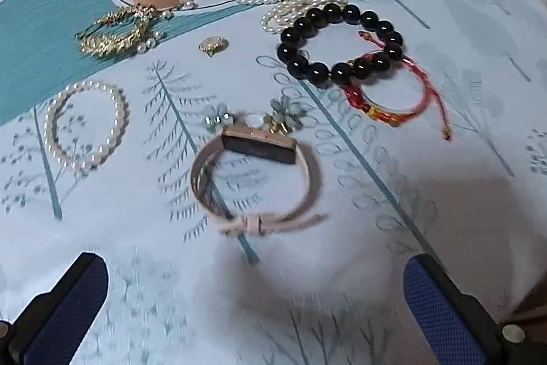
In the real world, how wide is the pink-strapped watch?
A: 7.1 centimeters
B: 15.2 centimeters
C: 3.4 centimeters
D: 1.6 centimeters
A
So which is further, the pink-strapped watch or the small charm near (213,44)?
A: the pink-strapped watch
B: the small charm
B
